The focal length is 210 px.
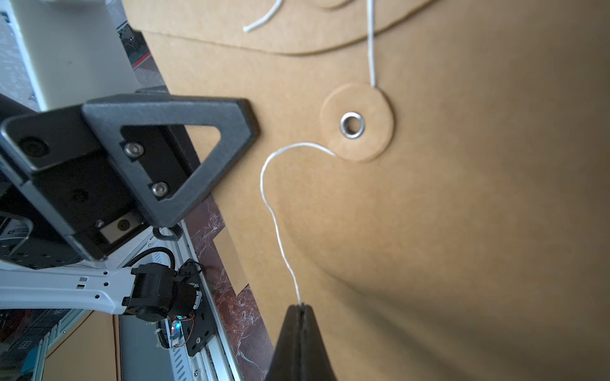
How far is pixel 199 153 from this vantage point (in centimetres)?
11.2

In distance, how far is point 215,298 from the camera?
1.560ft

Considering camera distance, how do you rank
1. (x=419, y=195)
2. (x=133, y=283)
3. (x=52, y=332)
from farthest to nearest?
(x=52, y=332) > (x=133, y=283) > (x=419, y=195)

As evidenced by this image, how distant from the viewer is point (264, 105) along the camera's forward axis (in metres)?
0.084

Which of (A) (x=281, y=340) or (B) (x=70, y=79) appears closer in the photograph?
(A) (x=281, y=340)

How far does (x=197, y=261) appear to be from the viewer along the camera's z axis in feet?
1.802

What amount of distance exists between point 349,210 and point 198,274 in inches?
21.08

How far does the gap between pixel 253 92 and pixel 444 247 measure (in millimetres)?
88

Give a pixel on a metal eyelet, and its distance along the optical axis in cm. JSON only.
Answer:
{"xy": [356, 124], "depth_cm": 7.0}

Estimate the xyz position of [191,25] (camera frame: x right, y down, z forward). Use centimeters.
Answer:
(-3.9, -5.7, 7.8)

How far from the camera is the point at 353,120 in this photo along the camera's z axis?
0.070 metres

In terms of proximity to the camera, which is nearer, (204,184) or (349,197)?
(349,197)

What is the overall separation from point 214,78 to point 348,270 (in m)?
0.099

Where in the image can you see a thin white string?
(277,228)

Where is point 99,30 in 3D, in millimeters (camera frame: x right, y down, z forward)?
(-104, -78, 112)

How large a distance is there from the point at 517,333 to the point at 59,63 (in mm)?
222

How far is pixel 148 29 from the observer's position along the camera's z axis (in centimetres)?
8.6

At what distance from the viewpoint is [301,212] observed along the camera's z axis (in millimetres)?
101

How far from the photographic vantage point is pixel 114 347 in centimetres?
51.1
